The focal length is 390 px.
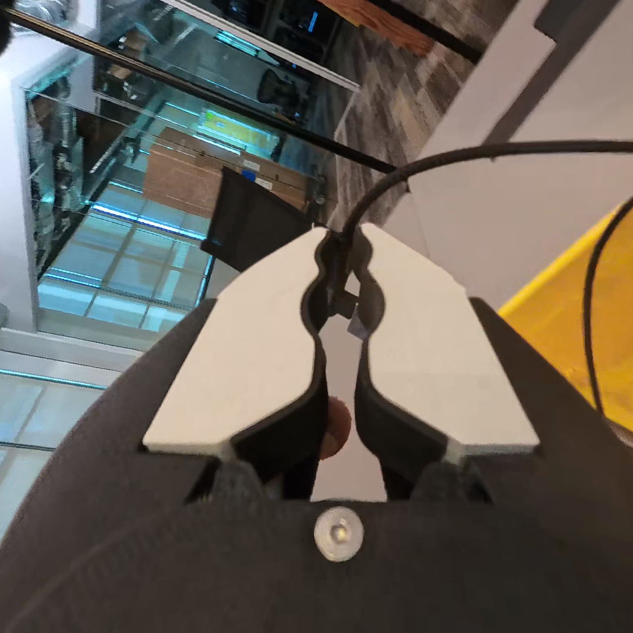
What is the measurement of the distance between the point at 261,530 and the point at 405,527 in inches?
0.71

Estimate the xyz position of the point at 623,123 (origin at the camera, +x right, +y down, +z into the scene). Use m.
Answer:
(0.251, -0.157, 0.282)

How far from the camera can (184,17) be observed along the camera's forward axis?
3.964m

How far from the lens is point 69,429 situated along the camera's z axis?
461.1 cm

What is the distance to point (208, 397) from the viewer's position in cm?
7.5

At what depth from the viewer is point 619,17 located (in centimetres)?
29.8

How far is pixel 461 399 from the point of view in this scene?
7.1 cm

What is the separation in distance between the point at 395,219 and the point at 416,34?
2.276 metres

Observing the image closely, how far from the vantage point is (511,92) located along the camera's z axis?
1.380ft

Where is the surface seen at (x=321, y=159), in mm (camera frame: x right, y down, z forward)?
(75, -1842, 4336)

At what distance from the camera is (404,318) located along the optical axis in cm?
8.7

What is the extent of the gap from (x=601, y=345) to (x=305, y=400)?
0.249 m

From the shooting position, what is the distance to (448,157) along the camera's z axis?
122 millimetres

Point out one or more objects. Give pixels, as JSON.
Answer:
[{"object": "black cable", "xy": [507, 149]}]

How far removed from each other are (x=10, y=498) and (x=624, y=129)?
525.5cm
